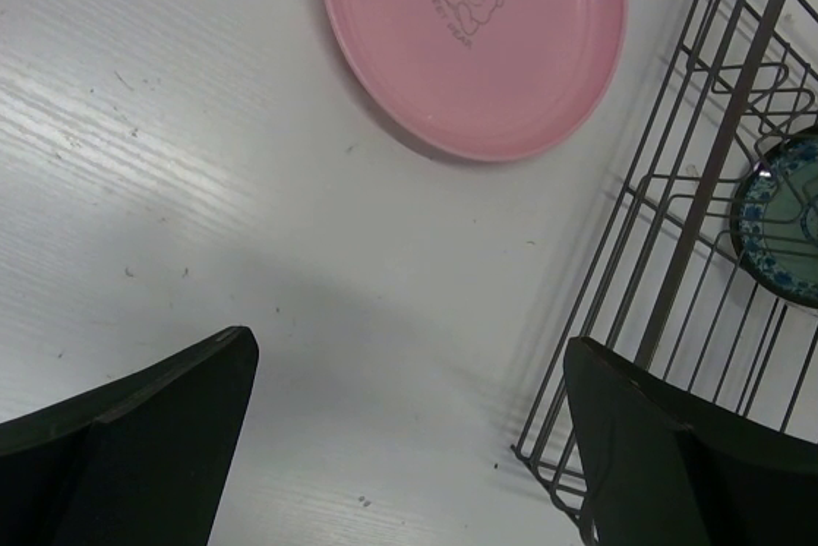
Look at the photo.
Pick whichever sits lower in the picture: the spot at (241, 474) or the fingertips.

the spot at (241, 474)

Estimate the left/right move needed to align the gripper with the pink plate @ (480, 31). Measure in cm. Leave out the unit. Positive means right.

3.4

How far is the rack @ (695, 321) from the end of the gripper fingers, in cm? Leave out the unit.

37.7

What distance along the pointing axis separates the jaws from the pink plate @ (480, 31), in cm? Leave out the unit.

25.3

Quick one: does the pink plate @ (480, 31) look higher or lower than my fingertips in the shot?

higher

